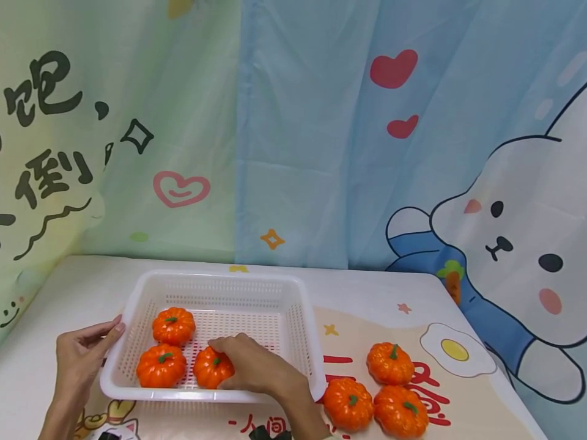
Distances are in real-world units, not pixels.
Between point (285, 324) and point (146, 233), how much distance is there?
418 millimetres

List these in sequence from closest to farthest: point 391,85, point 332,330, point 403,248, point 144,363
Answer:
point 144,363 < point 391,85 < point 332,330 < point 403,248

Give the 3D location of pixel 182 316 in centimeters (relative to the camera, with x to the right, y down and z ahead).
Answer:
(-22.2, 21.4, 57.6)

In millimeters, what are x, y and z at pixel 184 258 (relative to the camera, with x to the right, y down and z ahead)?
(-292, 114, 776)

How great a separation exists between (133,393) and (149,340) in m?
0.144

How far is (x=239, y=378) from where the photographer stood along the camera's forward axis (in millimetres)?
445

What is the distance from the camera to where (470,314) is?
783 mm

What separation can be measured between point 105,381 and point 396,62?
71.5cm

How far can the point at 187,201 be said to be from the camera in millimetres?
668

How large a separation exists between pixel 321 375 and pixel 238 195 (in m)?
0.412

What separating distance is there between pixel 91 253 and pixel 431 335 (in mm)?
856

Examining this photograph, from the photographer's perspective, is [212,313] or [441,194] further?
[441,194]

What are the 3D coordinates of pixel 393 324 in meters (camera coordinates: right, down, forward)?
(0.224, 0.265, 0.731)

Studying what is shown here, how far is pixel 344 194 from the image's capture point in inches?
26.09

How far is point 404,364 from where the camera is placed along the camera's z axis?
0.594 meters

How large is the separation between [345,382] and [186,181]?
52.7cm

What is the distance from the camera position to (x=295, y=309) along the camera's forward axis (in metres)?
0.632

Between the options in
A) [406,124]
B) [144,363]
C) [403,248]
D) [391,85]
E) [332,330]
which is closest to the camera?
[144,363]

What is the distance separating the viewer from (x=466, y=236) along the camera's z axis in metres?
0.810

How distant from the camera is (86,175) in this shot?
20.53 inches

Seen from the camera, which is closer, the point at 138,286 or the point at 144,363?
the point at 144,363

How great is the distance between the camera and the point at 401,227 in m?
0.803

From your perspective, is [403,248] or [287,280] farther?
[403,248]
